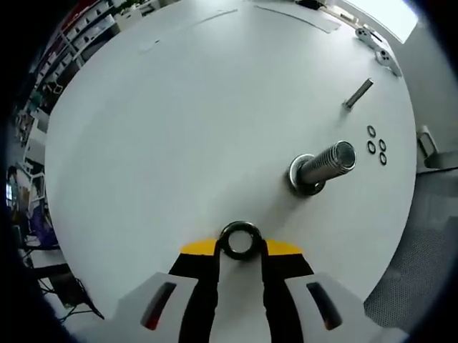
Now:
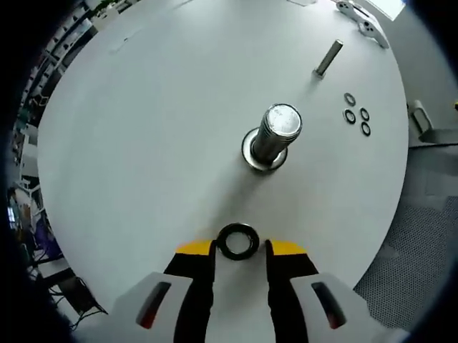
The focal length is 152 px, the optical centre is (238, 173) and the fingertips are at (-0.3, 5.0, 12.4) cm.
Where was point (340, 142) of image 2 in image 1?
[362, 171]
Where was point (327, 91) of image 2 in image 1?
[353, 124]
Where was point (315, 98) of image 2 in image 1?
[343, 130]
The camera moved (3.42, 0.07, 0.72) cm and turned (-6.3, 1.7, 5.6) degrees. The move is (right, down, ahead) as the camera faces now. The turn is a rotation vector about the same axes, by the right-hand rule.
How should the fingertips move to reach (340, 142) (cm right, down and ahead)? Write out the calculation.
Match in image 1: (362, 171)
Lens distortion: too large to triangulate
Depth ≈ 13.0 cm
Right of the camera ≈ 10.6 cm
Down from the camera ≈ -3.3 cm
From the fingertips = (right, down, depth) - fingertips = (10.6, -3.3, 13.0) - (-0.3, 5.0, 12.4) = (10.9, -8.3, 0.6) cm
Between the fingers? no
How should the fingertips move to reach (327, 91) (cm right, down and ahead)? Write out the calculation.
Match in image 1: (353, 124)
Lens distortion: too large to triangulate
Depth ≈ 13.6 cm
Right of the camera ≈ 10.4 cm
Down from the camera ≈ -9.6 cm
From the fingertips = (right, down, depth) - fingertips = (10.4, -9.6, 13.6) - (-0.3, 5.0, 12.4) = (10.7, -14.6, 1.2) cm
Between the fingers? no
